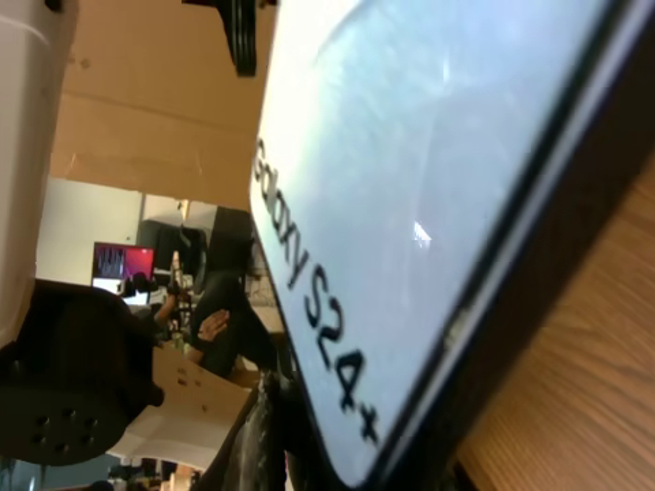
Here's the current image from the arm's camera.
### From the camera's point of view, is the spot at pixel (250,416) more than 4.8 inches away?
nope

### dist the spot at pixel (127,434) to the spot at pixel (565,431)?
13.2 inches

### Find the real distance, not the image one, between the spot at pixel (250,416) and the spot at pixel (639,367).
13.6 inches

### In this picture, how far from the camera is the spot at pixel (594,390)?
13.7 inches

### If I'm looking through this camera, how far away is the spot at pixel (565,431)?
14.4 inches

